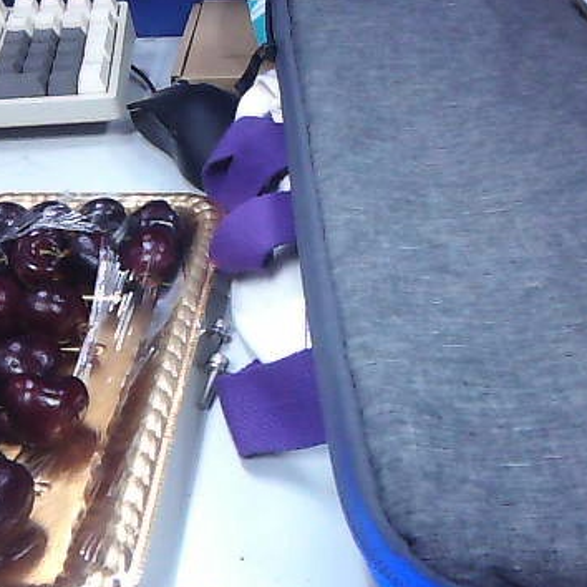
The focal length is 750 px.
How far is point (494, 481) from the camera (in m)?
0.184
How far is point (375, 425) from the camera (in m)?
0.200
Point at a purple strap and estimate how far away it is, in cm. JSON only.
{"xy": [269, 400], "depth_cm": 27.4}
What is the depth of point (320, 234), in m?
0.270
